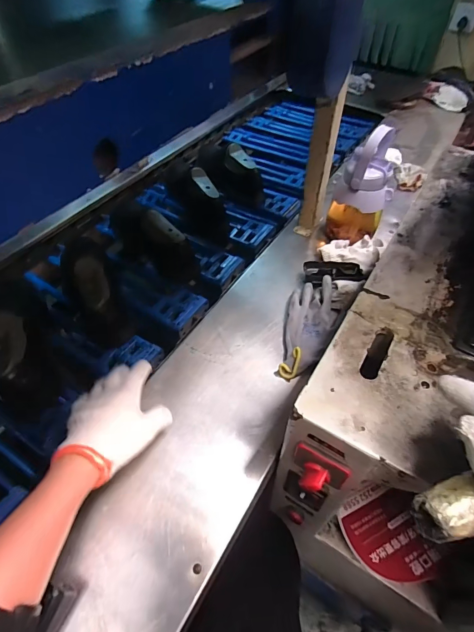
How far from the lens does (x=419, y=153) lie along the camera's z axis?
1.074m

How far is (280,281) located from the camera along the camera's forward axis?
699mm

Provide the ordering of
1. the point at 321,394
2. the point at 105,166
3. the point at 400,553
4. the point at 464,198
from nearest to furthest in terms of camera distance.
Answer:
1. the point at 105,166
2. the point at 321,394
3. the point at 400,553
4. the point at 464,198

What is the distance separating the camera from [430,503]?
0.250 metres

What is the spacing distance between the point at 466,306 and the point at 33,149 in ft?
1.666

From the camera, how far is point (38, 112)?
24.1 cm

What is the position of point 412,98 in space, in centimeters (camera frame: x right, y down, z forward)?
(67.2, -83.2, 137.5)

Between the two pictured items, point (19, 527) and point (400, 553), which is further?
point (400, 553)

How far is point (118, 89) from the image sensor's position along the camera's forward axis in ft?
0.938

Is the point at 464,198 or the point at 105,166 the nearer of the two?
the point at 105,166

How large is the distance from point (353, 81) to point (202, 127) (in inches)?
25.81

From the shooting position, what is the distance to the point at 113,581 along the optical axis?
16.03 inches

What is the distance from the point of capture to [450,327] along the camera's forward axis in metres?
0.444

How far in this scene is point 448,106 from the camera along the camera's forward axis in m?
1.306

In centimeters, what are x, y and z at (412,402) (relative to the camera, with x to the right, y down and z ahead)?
(18.5, 9.1, 37.7)

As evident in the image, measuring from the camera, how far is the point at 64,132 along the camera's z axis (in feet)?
0.859

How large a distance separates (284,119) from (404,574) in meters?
1.381

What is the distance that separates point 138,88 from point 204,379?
0.399 meters

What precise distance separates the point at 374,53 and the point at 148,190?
4.547ft

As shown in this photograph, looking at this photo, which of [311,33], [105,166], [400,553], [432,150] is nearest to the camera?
[105,166]

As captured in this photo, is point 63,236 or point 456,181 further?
point 63,236

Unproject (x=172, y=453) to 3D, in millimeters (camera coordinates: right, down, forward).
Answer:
(-88, 188, 492)

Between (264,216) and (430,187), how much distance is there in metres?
0.379
